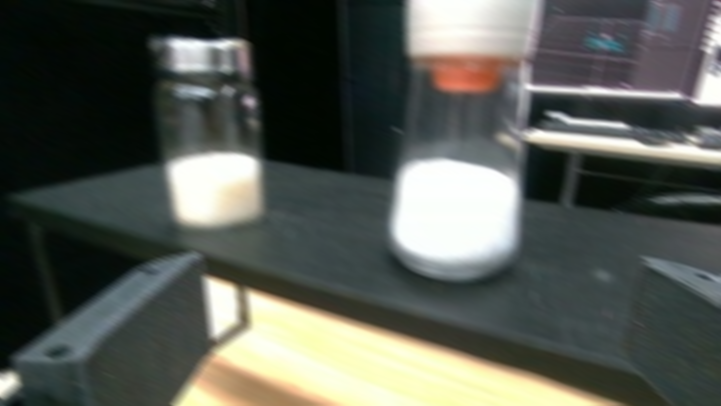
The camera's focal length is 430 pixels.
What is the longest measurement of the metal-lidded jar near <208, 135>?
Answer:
10.0 centimetres
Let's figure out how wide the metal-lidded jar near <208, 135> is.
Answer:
5.6 centimetres
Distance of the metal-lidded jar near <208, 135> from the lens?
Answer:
23.2 centimetres
